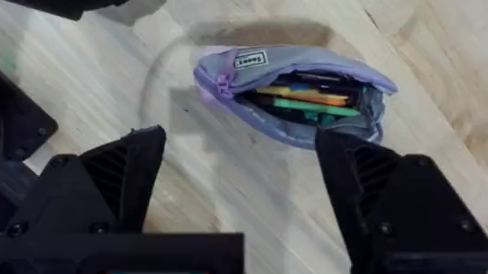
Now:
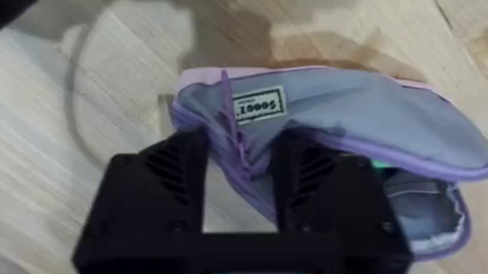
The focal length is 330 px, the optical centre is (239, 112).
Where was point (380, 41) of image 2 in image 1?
[330, 34]
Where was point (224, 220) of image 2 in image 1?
[226, 155]
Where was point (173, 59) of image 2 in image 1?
[199, 39]
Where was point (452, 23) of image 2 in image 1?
[377, 24]
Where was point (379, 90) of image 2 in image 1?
[318, 52]
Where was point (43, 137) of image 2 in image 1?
[114, 86]
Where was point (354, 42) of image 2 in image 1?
[313, 34]
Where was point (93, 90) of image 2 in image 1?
[148, 57]
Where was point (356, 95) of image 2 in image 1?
[304, 54]
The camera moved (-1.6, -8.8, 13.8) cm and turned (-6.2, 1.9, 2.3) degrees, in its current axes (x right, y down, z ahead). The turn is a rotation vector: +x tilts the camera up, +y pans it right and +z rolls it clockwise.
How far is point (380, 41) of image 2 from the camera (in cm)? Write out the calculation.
Match in image 1: (330, 34)
Lens distortion: small
Corrected for the turn = (330, 34) rotated by (6.2, -1.9, -2.3) degrees = (317, -8)
Shift in x = 317 - 380 = -63 px
Pixels from centre = 317 - 239 = 78 px
Depth = (focal length · move right - pixels from centre · move ahead) / shift = (330 · (-1.6) - 78 · 13.8) / (-63) = (-528 - 1076.4) / (-63) = -1604.4 / (-63) = 25.5 cm
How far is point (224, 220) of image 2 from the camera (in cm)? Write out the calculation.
Match in image 1: (226, 155)
Lens distortion: small
Corrected for the turn = (226, 155) rotated by (6.2, -1.9, -2.3) degrees = (216, 120)
Shift in y = 120 - 220 = -100 px
Pixels from centre = 120 - 112 = 8 px
Depth = (focal length · move down - pixels from centre · move ahead) / shift = (330 · (-8.8) - 8 · 13.8) / (-100) = (-2904 - 110.4) / (-100) = -3014.4 / (-100) = 30.1 cm
